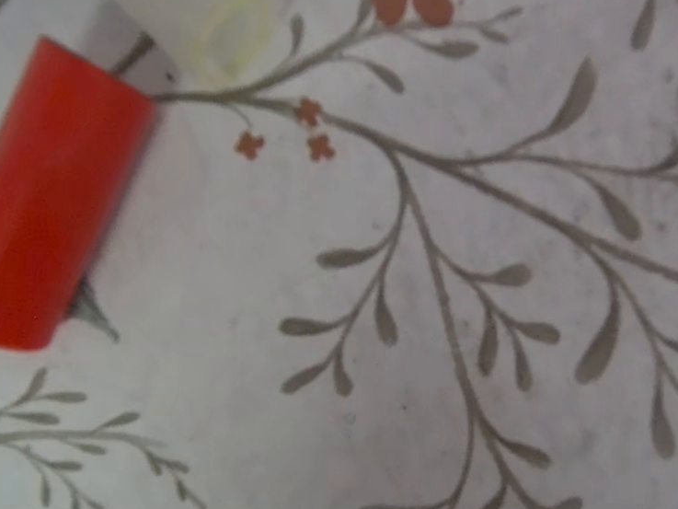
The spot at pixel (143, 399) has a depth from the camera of 0.101 meters.
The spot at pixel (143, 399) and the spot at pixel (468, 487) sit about 0.052 meters from each other.
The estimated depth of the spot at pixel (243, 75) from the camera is 0.100 meters.
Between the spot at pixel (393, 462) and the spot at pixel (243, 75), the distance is 0.059 meters.
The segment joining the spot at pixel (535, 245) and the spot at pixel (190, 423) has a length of 0.059 meters.
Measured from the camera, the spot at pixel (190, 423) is 0.099 meters away.
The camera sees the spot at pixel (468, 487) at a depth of 0.090 meters.
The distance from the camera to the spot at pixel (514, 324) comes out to 0.090 meters.
